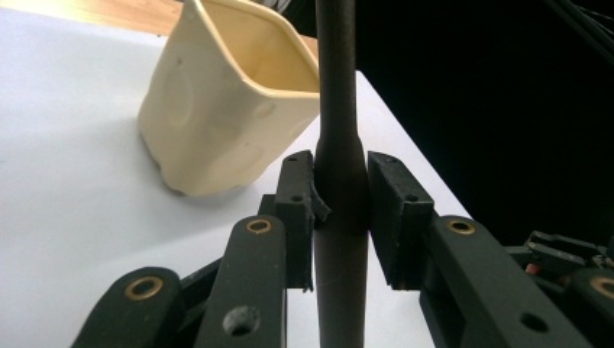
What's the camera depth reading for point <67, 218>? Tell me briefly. Its depth is about 17.0 cm.
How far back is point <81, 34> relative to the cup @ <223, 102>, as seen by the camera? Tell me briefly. My estimate is 8.9 cm.
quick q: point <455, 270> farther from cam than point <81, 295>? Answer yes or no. No
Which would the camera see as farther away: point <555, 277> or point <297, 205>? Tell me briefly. Point <555, 277> is further.
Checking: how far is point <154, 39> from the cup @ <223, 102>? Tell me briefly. Straight line: 19.2 cm.
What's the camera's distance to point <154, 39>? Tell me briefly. Depth: 29.4 cm.
